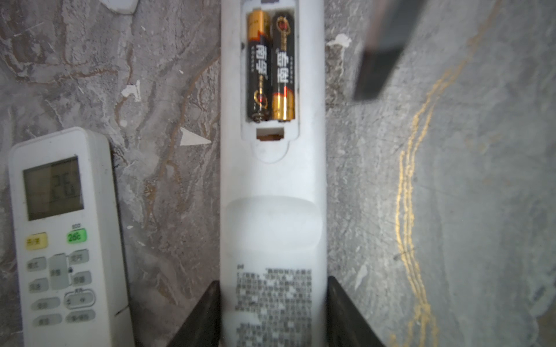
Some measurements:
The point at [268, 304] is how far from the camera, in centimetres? 8.2 cm
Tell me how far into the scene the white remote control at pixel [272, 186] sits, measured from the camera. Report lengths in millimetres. 82 mm
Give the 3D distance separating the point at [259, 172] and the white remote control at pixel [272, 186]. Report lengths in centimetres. 0.8 cm
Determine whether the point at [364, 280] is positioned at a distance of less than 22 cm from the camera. yes
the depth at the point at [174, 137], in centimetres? 11.3 cm
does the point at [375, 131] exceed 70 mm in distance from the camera yes
